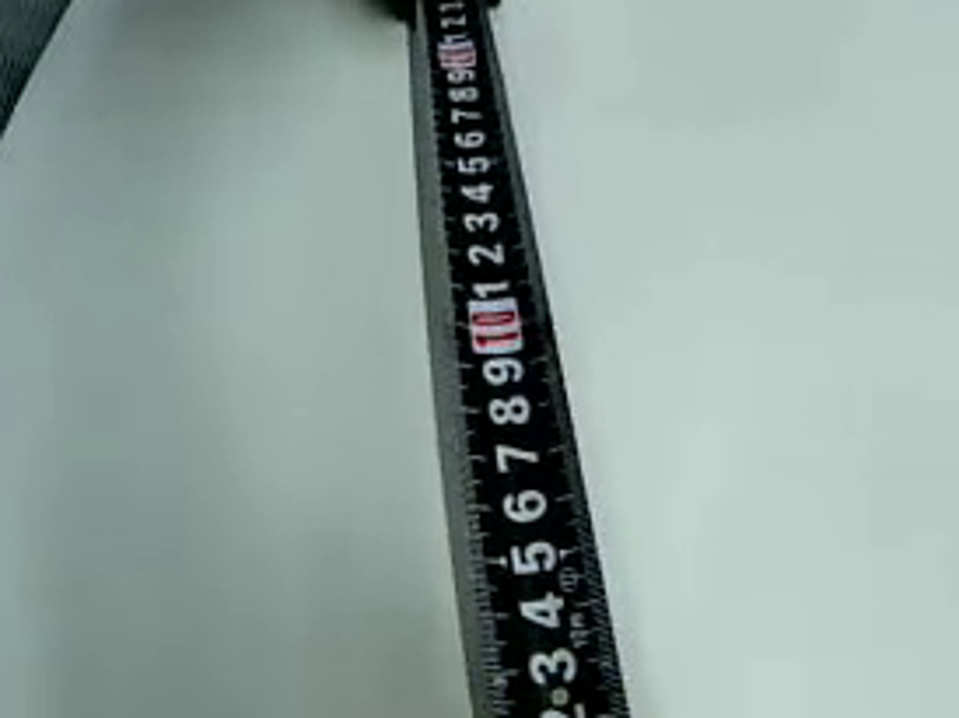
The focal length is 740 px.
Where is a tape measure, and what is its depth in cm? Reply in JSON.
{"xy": [526, 558], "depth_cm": 13.5}
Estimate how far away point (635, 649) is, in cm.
13.9
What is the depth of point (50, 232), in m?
0.182
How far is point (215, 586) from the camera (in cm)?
14.2
